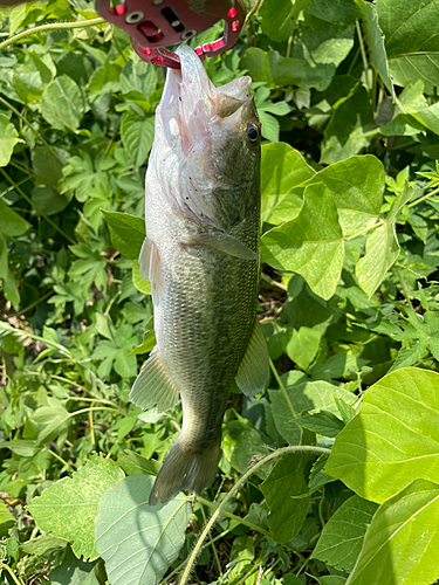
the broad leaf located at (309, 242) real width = 8.5 centimetres
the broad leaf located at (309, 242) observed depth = 57.9 centimetres
